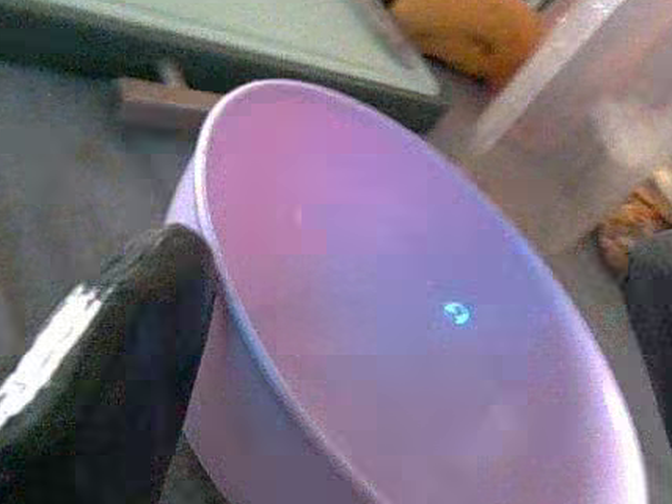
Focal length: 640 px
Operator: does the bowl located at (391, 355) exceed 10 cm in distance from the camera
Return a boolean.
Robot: true
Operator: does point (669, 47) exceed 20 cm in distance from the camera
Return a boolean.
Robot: true
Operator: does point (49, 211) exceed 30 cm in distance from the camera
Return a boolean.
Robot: false
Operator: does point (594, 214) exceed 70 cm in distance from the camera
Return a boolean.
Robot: false
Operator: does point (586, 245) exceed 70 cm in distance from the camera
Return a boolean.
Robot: false
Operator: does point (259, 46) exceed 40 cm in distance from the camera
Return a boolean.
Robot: false
